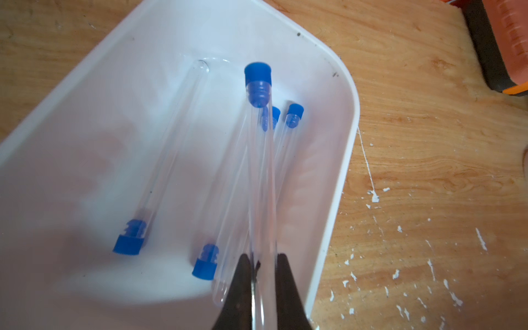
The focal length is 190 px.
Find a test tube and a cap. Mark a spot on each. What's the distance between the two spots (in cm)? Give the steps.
Test tube: at (129, 243), depth ≈ 12.2 cm
Cap: at (204, 269), depth ≈ 13.6 cm
Gap in the image plane ≈ 5.1 cm
Depth gap = 13.6 - 12.2 = 1.4 cm
Total distance = sqrt(gap in the image plane^2 + depth gap^2) = sqrt(5.1^2 + 1.4^2) = 5.3 cm
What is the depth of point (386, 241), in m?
0.202
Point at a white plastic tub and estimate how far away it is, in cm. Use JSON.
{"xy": [220, 31], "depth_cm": 16.6}
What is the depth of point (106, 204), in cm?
13.2
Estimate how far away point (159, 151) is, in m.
0.152
